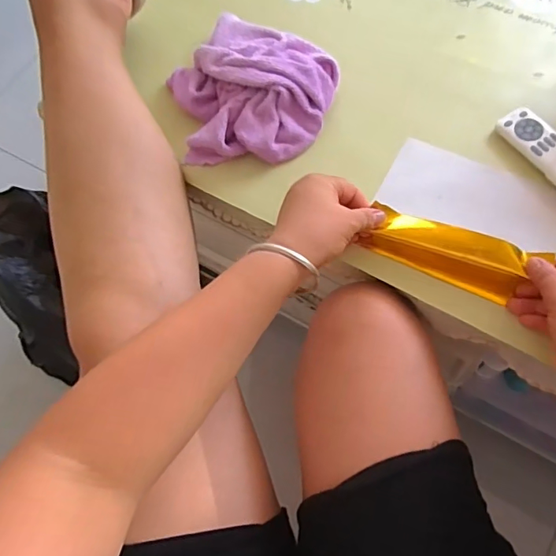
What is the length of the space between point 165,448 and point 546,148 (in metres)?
0.46

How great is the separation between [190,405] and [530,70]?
0.53 meters

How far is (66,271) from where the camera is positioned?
0.51m

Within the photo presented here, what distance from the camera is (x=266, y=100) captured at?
0.53 meters

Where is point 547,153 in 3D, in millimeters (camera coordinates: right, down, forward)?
(284, -130, 476)

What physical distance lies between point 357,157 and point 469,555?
0.41 m

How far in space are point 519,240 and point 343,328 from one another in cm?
19.5

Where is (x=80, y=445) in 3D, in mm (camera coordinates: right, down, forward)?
(-115, 101, 307)

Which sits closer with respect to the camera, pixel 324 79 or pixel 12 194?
pixel 324 79

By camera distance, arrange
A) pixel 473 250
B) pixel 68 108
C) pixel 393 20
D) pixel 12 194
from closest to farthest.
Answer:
pixel 473 250
pixel 68 108
pixel 393 20
pixel 12 194

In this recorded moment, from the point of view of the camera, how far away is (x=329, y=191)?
423 millimetres

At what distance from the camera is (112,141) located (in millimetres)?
509

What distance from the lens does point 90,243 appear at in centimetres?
48.8

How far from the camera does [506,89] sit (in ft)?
1.75

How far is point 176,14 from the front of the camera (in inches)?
25.68

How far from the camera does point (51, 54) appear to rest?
0.54 meters

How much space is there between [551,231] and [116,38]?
51.6 cm

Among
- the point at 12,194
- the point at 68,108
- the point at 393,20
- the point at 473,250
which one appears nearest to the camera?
the point at 473,250

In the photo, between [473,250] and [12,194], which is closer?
[473,250]

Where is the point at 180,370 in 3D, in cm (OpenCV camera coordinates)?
(-6.3, 6.4, 34.3)

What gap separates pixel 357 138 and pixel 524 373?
0.31 meters

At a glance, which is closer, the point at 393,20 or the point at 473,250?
the point at 473,250

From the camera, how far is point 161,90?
2.027ft
